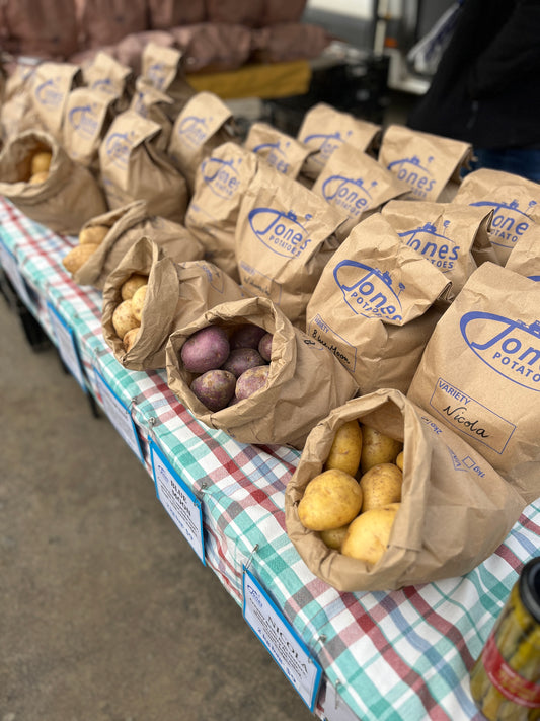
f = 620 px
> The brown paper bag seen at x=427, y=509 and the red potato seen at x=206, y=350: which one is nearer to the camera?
The brown paper bag.
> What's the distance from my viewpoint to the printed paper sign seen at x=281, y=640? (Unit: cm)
About 69.6 centimetres.
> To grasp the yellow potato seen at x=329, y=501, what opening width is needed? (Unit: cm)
About 6.0 centimetres.
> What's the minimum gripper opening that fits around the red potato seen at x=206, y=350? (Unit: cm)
About 5.5 centimetres.
